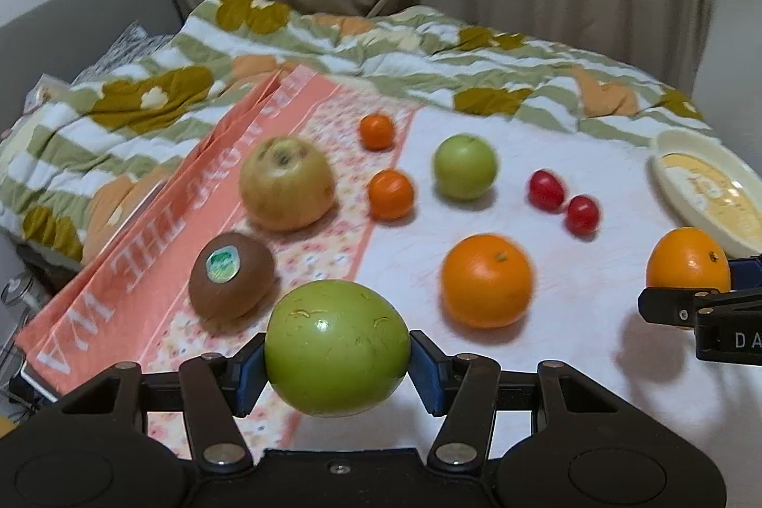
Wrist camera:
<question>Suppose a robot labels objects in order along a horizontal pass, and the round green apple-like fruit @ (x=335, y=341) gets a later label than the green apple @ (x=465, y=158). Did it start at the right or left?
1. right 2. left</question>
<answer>1</answer>
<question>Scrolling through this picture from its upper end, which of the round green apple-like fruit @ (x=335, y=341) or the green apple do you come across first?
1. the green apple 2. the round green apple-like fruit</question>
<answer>1</answer>
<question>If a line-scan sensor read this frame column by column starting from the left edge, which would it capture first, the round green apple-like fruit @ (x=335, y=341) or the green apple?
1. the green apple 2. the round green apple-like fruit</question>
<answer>2</answer>
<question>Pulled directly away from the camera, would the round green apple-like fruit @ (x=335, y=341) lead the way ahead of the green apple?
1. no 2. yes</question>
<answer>1</answer>
